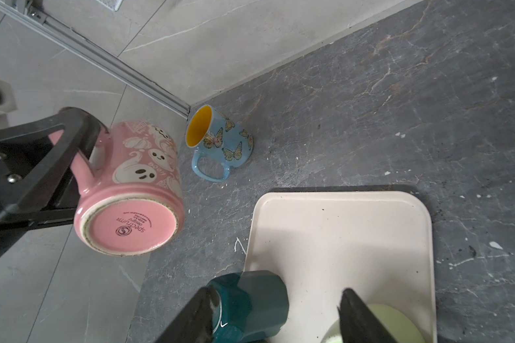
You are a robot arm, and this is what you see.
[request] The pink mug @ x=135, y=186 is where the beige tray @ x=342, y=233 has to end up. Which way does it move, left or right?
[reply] left
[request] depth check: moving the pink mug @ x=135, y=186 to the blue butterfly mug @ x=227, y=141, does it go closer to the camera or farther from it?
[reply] farther
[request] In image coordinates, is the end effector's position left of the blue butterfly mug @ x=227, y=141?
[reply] no
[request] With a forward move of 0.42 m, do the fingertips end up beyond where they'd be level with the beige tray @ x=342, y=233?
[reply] yes
